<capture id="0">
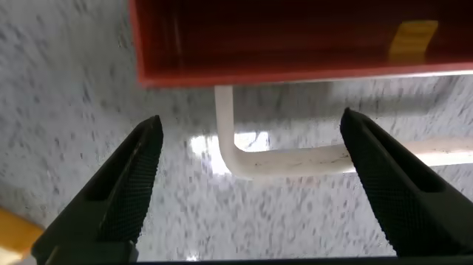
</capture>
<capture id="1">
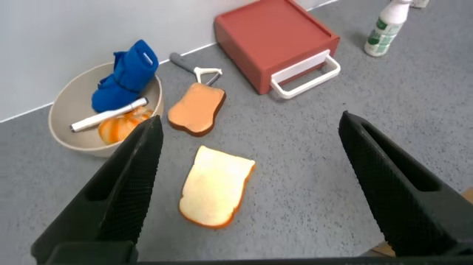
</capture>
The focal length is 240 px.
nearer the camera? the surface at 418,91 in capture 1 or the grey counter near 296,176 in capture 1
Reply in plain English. Between the surface at 418,91 in capture 1 and the grey counter near 296,176 in capture 1, the one more in the foreground is the grey counter near 296,176 in capture 1.
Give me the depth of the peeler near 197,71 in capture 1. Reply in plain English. The camera is separated from the peeler near 197,71 in capture 1 by 56.6 cm.
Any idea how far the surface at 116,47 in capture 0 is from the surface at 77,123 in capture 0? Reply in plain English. Measured in 3D, the distance from the surface at 116,47 in capture 0 to the surface at 77,123 in capture 0 is 4.7 cm.
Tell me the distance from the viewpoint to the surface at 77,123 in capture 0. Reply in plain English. The surface at 77,123 in capture 0 appears at a camera distance of 12.4 cm.
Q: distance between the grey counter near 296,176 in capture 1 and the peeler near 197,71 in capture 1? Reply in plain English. The segment joining the grey counter near 296,176 in capture 1 and the peeler near 197,71 in capture 1 has a length of 32.9 cm.
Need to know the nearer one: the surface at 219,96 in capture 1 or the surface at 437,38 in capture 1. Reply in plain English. Out of the surface at 219,96 in capture 1 and the surface at 437,38 in capture 1, closest to the camera is the surface at 219,96 in capture 1.
